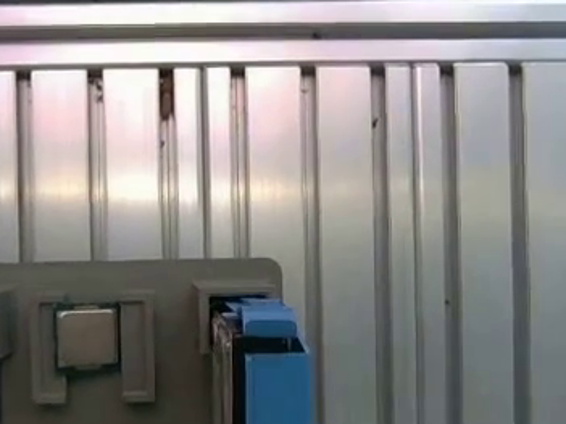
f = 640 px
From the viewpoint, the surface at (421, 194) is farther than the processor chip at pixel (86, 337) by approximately 5.5 centimetres.
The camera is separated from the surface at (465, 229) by 38.1 centimetres.
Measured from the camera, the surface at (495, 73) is 39.3 centimetres away.
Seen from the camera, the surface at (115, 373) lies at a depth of 33.3 centimetres.
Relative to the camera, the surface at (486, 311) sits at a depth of 37.9 centimetres.
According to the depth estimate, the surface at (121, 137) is 35.6 centimetres from the camera.
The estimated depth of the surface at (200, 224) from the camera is 35.8 centimetres.
